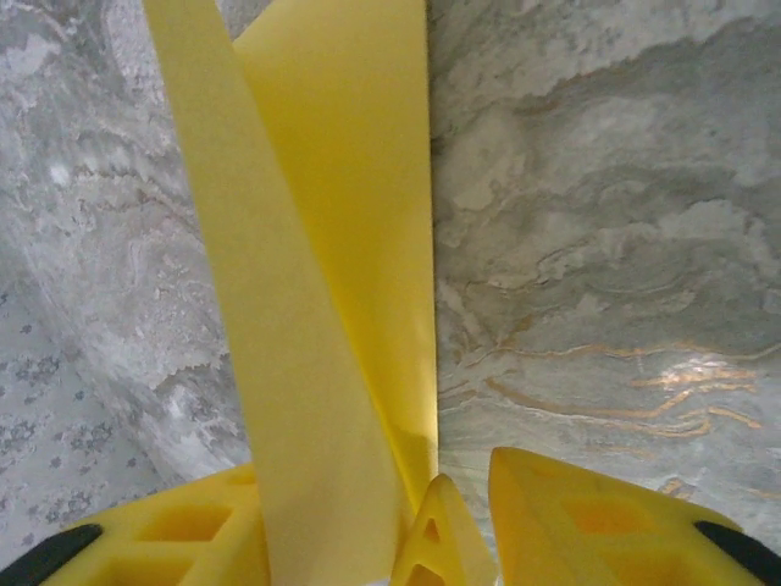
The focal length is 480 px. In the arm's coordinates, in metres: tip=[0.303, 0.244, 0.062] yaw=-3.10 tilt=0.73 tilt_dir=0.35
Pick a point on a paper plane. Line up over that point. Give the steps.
Paper plane: pixel (330, 244)
Going straight down, the gripper lands at: (513, 348)
Error right in the image: about -0.048 m
Error up in the image: about 0.019 m
Image right, in the arm's axes = (cos(yaw), sin(yaw)) = (cos(-3.10), sin(-3.10)) = (-0.999, -0.042)
Image up, in the arm's axes = (-sin(yaw), cos(yaw)) = (0.042, -0.999)
Move = error right * image right + error up * image up = -0.048 * (-0.999, -0.042) + 0.019 * (0.042, -0.999) = (0.049, -0.017) m
Target = tip + move = (0.303, 0.244) + (0.049, -0.017) = (0.352, 0.227) m
Distance to move = sqrt(0.049^2 + (-0.017)^2) = 0.052 m
Lined up to begin with (within 0.02 m)? 0.052 >= 0.02, so no
